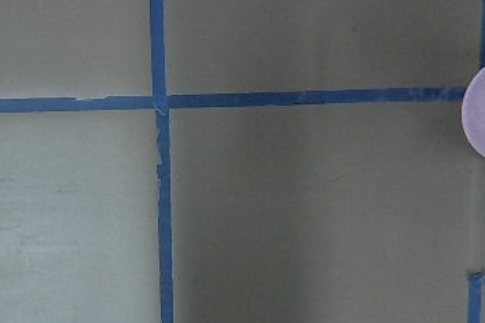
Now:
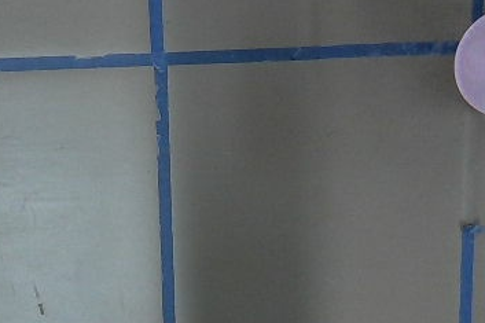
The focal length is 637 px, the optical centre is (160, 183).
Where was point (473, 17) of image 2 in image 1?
[481, 62]
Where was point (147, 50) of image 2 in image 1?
[149, 93]
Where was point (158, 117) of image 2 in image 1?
[159, 161]
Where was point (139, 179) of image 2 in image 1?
[139, 224]
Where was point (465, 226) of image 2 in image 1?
[472, 275]
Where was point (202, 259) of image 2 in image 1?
[203, 306]
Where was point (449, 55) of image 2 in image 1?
[457, 101]
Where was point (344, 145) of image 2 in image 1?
[349, 191]
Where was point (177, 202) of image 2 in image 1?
[178, 248]
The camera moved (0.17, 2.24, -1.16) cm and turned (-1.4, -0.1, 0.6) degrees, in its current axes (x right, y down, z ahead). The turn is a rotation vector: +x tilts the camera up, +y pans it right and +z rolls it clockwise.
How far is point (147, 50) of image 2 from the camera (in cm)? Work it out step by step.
Match in image 1: (149, 93)
Lens distortion: small
With the camera's turn undone = (149, 93) rotated by (1.4, 0.1, -0.6) degrees = (149, 77)
Shift in y = 77 - 50 = 27 px
Pixels from centre = 77 - 183 = -106 px
Depth = (focal length * move down - pixels from centre * move ahead) / shift = (637 * 2.24 - (-106) * (-1.16)) / 27 = (1426.88 - 122.96) / 27 = 1303.92 / 27 = 48.3 cm
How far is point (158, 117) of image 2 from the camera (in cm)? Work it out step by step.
Match in image 1: (159, 161)
Lens distortion: small
With the camera's turn undone = (159, 161) rotated by (1.4, 0.1, -0.6) degrees = (160, 145)
Shift in y = 145 - 117 = 28 px
Pixels from centre = 145 - 183 = -38 px
Depth = (focal length * move down - pixels from centre * move ahead) / shift = (637 * 2.24 - (-38) * (-1.16)) / 28 = (1426.88 - 44.08) / 28 = 1382.8 / 28 = 49.4 cm
